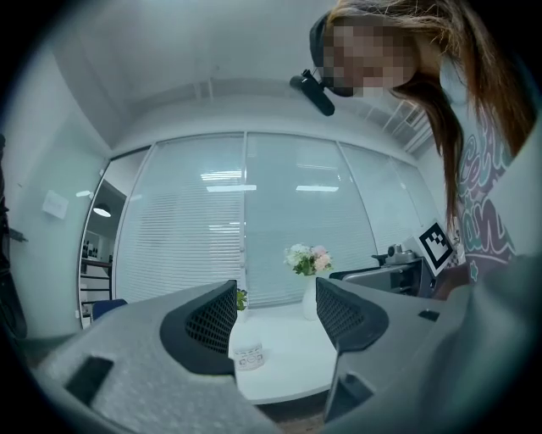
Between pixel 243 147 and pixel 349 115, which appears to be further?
pixel 349 115

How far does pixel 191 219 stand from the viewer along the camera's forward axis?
2.703ft

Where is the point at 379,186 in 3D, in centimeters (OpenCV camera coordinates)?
(119.4, -36.2, 120.5)

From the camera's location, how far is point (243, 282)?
0.710 meters

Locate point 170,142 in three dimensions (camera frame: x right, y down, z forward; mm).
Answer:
(-1168, -845, 1065)

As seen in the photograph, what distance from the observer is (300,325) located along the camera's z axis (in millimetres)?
429

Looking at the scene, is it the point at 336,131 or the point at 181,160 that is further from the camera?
the point at 336,131

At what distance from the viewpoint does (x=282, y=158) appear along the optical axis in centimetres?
112.4

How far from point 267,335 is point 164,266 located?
2.573 feet

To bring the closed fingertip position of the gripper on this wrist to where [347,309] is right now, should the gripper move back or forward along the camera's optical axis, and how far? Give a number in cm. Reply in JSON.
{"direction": "back", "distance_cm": 5.4}

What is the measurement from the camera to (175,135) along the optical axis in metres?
1.058

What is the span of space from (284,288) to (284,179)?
82.4 cm

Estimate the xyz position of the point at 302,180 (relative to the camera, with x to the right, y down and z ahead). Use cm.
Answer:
(23.3, -32.1, 105.5)

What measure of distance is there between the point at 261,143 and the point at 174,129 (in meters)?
1.106

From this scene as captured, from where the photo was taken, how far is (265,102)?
1481 millimetres

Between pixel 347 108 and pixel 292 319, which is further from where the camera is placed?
pixel 347 108

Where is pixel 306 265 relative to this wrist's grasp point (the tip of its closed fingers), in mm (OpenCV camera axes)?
(120, 139, 383)

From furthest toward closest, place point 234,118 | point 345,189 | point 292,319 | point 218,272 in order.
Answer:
point 234,118 > point 345,189 > point 218,272 > point 292,319

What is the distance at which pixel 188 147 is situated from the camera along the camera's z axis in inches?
42.13

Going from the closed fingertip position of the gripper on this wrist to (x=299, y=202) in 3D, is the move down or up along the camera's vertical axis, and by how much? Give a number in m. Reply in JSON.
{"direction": "up", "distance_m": 0.180}

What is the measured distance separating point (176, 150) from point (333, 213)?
1631mm

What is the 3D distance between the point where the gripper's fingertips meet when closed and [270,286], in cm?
73.3

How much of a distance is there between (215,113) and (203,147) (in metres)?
0.652

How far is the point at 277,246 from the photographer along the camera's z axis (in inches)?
33.02

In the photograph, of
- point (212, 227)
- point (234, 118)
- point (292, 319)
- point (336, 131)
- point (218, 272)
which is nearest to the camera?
point (292, 319)

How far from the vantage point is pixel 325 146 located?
1.293 m

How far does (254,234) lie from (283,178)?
1.721 ft
